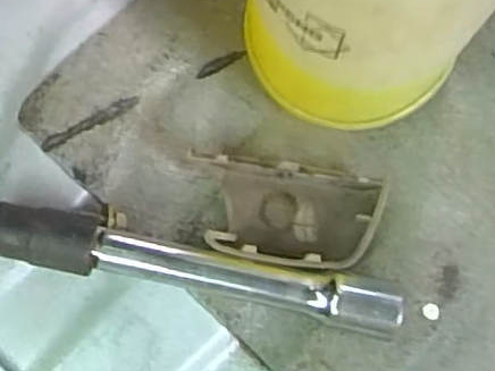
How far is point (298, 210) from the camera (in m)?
0.258
